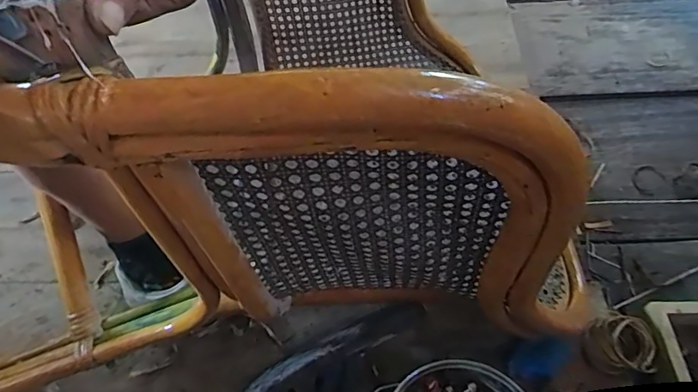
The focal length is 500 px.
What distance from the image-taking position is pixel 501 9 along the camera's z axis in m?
1.122

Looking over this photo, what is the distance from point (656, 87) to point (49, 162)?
1020mm

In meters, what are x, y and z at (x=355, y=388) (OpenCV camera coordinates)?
(0.007, 0.232, 0.604)

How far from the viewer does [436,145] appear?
11.05 inches

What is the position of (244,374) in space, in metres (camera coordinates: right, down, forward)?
(-0.135, 0.231, 0.649)

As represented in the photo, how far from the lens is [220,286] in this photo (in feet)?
1.569

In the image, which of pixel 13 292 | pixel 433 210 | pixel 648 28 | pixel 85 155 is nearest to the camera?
pixel 85 155

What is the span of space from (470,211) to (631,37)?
89.2cm

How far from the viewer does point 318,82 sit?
0.247 metres

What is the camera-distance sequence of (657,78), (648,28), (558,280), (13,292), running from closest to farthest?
(558,280)
(13,292)
(657,78)
(648,28)

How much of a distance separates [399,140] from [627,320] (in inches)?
20.95

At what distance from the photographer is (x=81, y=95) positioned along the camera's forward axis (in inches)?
9.53

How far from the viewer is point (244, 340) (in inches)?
26.56

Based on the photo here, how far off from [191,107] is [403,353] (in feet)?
1.670

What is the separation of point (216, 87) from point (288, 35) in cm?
57.7

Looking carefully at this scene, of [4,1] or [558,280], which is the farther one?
[558,280]

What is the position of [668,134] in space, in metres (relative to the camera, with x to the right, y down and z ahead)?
(0.570, -0.110, 0.897)

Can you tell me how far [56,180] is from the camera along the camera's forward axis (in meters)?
0.491

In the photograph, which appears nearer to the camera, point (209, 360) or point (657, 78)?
point (209, 360)

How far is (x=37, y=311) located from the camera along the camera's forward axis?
2.391 feet

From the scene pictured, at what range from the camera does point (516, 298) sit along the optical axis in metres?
0.457

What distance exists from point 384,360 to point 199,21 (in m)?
0.554

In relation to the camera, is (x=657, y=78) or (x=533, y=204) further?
(x=657, y=78)
